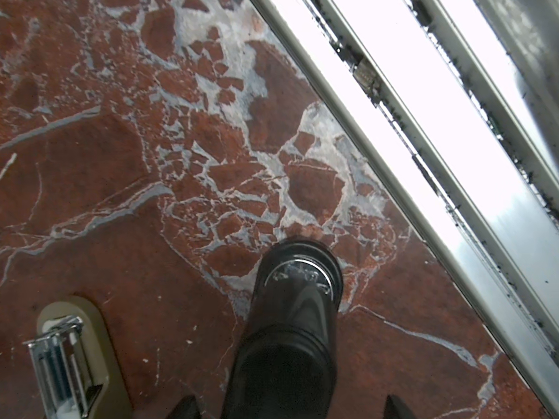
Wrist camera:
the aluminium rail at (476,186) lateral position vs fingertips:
right by 77 mm
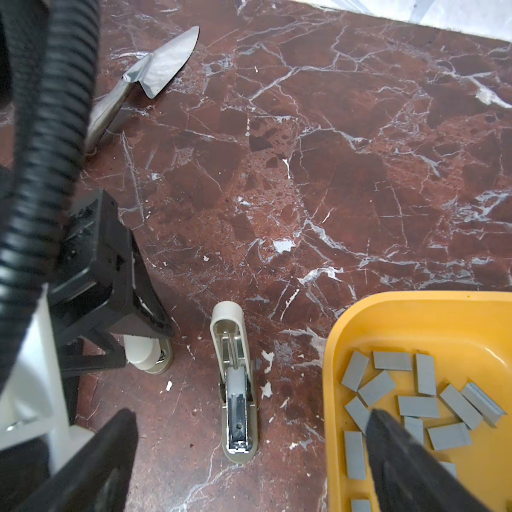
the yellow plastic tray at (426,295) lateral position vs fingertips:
right by 117 mm
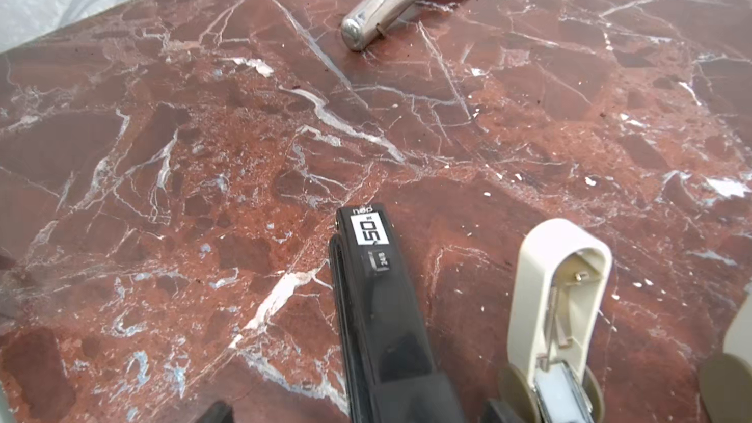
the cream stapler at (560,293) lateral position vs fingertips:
right by 75 mm
